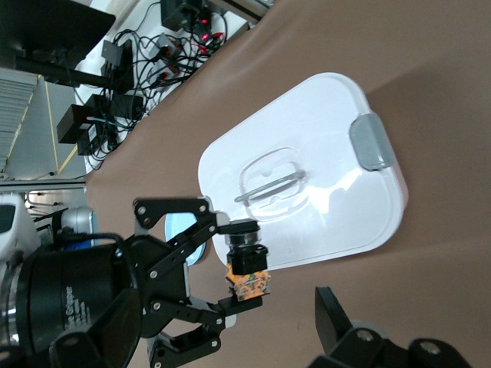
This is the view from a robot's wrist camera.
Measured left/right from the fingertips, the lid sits 10 cm to the right.
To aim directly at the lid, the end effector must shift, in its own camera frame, up.
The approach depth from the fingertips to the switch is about 6 cm.
